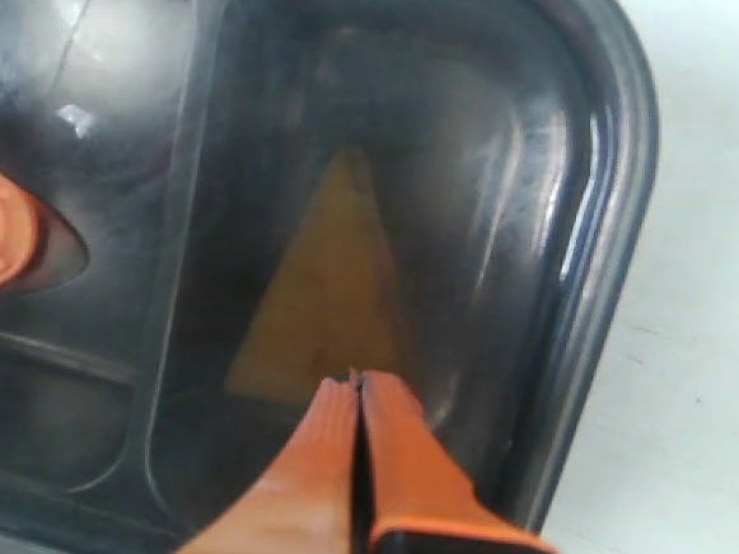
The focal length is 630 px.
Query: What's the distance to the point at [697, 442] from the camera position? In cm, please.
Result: 17.9 centimeters
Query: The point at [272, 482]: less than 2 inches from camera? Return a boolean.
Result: False
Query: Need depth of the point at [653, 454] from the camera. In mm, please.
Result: 182 millimeters
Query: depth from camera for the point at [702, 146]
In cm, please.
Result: 16.0 centimeters
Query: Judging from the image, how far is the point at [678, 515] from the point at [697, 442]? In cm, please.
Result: 2.3 centimeters
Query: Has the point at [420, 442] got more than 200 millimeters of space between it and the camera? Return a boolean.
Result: False
